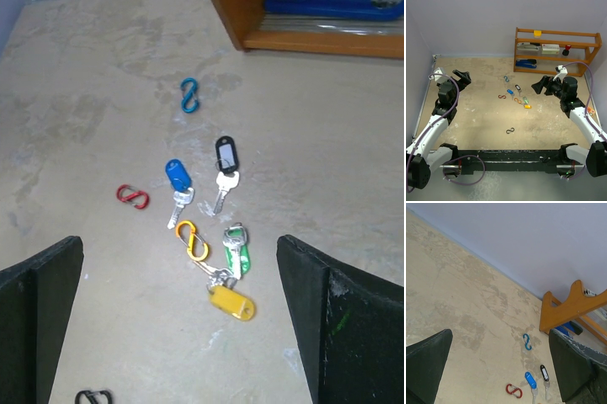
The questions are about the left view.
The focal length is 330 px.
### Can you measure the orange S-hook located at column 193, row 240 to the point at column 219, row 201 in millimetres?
52

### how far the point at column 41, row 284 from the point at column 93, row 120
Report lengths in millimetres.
441

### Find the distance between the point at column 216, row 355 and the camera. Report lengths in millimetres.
319

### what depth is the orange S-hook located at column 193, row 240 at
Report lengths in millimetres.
363

